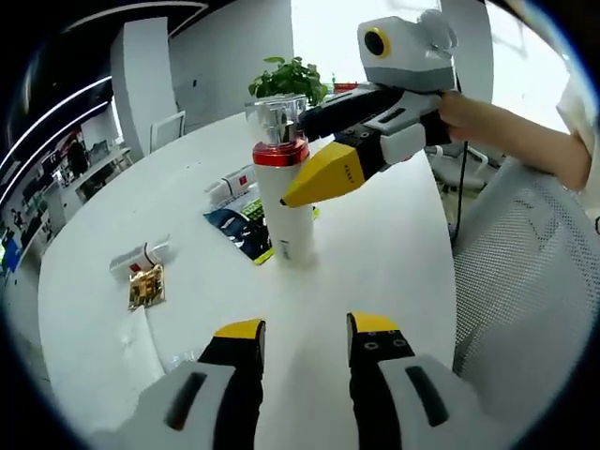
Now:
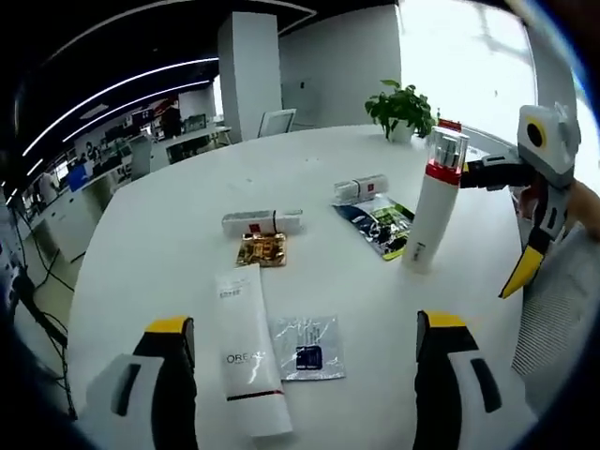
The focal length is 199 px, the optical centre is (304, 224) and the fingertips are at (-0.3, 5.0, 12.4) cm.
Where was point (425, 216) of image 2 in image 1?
[272, 211]
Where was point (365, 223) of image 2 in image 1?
[235, 226]
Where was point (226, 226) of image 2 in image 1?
[113, 273]
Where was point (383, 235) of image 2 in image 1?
[256, 234]
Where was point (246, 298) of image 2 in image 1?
[139, 347]
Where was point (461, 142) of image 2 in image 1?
[293, 105]
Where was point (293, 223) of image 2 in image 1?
[165, 251]
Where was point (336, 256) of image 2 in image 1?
[207, 274]
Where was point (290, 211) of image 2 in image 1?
[160, 239]
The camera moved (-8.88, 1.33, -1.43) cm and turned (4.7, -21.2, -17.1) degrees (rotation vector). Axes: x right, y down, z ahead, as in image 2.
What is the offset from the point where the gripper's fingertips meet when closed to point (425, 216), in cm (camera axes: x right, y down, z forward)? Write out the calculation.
In image 1: (272, 211)
Lens distortion: too large to triangulate
Depth by eye ~ 18.0 cm
Right of the camera ~ 12.6 cm
Down from the camera ~ -0.9 cm
From the fingertips = (right, down, depth) - fingertips = (12.6, -0.9, 18.0) - (-0.3, 5.0, 12.4) = (12.9, -5.9, 5.6) cm
Is that point where the fingertips would close? no
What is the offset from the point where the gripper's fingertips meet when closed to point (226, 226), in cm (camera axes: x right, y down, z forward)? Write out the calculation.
In image 1: (113, 273)
Lens distortion: too large to triangulate
Depth by eye ~ 28.4 cm
Right of the camera ~ -11.8 cm
Down from the camera ~ 0.3 cm
From the fingertips = (right, down, depth) - fingertips = (-11.8, 0.3, 28.4) - (-0.3, 5.0, 12.4) = (-11.5, -4.7, 16.0) cm
Is that point where the fingertips would close? no
